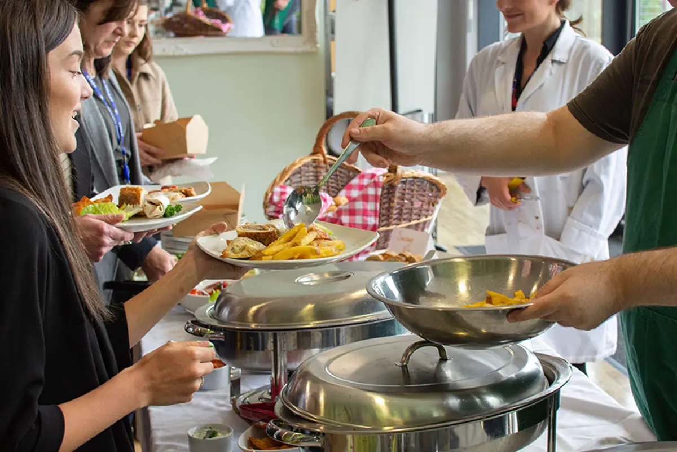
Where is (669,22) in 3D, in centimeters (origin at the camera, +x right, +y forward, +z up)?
(50, 112, 31)

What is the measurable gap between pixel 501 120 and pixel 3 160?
880mm

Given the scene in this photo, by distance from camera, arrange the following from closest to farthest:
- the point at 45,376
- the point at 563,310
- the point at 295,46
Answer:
the point at 563,310, the point at 45,376, the point at 295,46

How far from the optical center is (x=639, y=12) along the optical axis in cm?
388

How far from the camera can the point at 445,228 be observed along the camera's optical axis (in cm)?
581

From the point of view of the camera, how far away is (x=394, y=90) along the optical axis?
418cm

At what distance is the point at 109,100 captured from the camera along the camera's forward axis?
2.28 m

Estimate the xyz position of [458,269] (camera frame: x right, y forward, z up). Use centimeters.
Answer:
(15, 96, -6)

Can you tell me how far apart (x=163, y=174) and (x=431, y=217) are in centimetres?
99

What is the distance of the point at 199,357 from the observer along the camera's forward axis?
100 centimetres

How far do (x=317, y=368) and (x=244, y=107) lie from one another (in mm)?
3602

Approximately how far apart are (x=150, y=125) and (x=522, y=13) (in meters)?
1.45

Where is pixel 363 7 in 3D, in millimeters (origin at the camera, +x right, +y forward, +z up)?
(136, 4152, 1209)

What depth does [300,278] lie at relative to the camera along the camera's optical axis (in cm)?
123

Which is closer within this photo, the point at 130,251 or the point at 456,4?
the point at 130,251

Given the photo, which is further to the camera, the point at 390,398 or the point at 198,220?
the point at 198,220

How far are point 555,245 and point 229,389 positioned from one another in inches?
55.0

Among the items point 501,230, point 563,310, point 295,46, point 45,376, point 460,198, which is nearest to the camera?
point 563,310

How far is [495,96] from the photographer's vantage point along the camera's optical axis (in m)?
2.58

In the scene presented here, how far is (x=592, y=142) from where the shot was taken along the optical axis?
1.33 m

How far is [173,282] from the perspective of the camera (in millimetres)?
1361

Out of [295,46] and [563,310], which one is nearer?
[563,310]

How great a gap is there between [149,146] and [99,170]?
0.52 m
